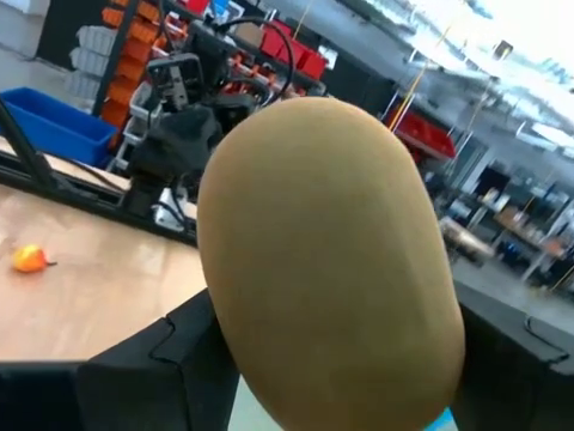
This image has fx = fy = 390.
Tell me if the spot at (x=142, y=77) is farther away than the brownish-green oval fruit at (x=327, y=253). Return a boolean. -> true
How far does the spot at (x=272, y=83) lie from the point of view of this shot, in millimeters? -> 2173 mm
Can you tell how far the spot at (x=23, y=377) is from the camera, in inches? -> 1.4 in
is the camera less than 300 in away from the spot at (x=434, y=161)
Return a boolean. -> true
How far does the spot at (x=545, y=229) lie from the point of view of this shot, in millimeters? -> 5044 mm
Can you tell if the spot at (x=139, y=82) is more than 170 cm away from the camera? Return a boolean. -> true
